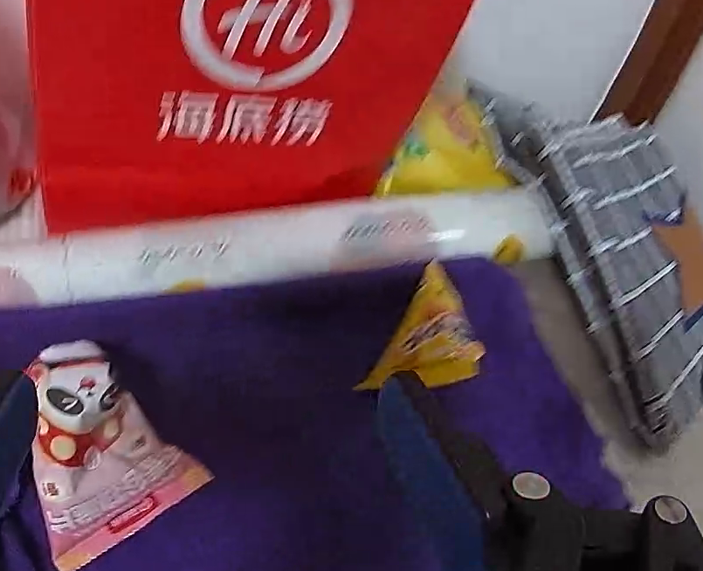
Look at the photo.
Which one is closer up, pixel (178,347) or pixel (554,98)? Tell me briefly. Pixel (178,347), by the look of it.
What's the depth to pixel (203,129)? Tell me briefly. 27.0 cm, roughly.
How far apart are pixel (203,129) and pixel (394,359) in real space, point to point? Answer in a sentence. It comes to 16.4 cm.
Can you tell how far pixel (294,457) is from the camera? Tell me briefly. Around 26.5 cm.
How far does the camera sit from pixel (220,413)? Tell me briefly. Around 26.2 cm.
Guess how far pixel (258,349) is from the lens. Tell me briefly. Depth: 28.9 cm.
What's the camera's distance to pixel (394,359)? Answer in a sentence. Its depth is about 30.0 cm.
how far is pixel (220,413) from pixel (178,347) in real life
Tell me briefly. approx 4.1 cm
